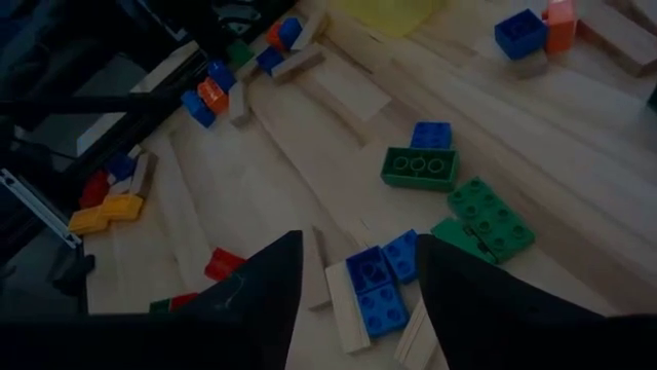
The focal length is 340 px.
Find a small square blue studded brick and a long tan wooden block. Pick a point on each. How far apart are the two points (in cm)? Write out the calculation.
Small square blue studded brick: at (432, 133), depth ≈ 31.0 cm
Long tan wooden block: at (354, 338), depth ≈ 26.3 cm
Gap across the image ≈ 18.6 cm
Depth gap = 31.0 - 26.3 = 4.7 cm
Total distance = √(gap across the image² + depth gap²) = √(18.6² + 4.7²) = 19.2 cm
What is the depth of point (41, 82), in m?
0.766
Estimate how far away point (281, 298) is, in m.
0.077
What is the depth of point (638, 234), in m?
0.229
